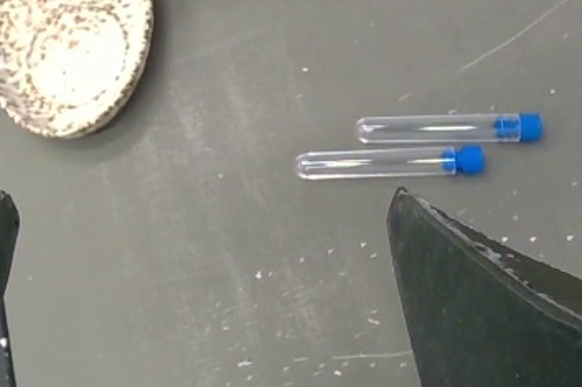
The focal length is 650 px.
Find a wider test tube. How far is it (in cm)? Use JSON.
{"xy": [460, 127], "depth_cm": 31.5}
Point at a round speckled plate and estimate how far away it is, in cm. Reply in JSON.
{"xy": [65, 2], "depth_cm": 39.9}
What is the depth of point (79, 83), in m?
0.374
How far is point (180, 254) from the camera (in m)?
0.327
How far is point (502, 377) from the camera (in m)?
0.093
